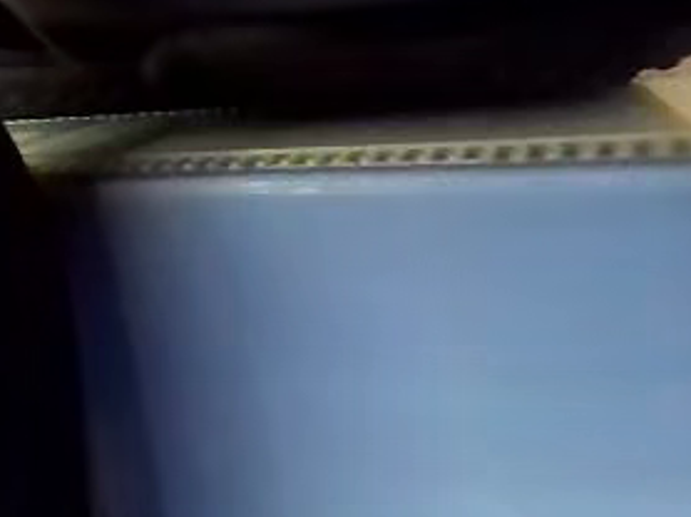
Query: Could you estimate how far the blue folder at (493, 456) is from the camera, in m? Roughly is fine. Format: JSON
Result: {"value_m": 0.07}
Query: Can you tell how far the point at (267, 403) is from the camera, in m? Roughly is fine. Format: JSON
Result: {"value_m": 0.07}
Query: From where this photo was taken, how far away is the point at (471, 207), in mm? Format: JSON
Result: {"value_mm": 64}
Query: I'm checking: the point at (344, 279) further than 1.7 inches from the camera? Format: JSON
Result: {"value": true}
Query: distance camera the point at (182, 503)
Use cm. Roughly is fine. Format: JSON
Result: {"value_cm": 8}
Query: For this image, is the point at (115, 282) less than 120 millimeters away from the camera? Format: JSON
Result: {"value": true}
